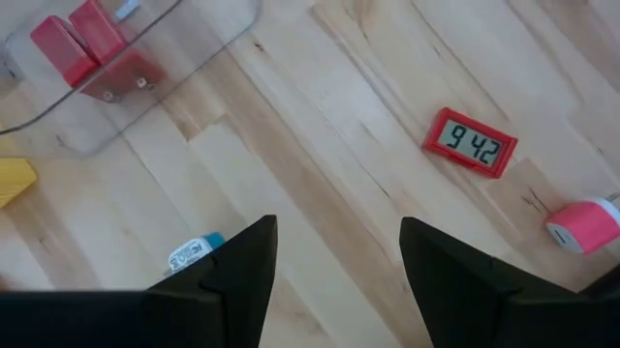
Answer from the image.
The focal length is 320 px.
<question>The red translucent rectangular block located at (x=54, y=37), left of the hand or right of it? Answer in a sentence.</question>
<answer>With respect to the fingers, the red translucent rectangular block located at (x=54, y=37) is located on the left.</answer>
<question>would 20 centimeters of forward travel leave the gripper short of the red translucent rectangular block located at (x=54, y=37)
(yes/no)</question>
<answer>no</answer>
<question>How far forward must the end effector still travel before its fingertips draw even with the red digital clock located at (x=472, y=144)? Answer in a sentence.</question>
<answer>To be level with the red digital clock located at (x=472, y=144), the gripper must still advance 14.9 centimeters.</answer>
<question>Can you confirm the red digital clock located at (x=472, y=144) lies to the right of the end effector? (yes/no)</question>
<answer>yes</answer>
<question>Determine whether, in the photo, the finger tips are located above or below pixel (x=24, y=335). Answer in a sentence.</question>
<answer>In the photo, the finger tips are above pixel (x=24, y=335).</answer>
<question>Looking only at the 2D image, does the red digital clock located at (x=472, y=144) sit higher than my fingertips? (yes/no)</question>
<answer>Yes.</answer>
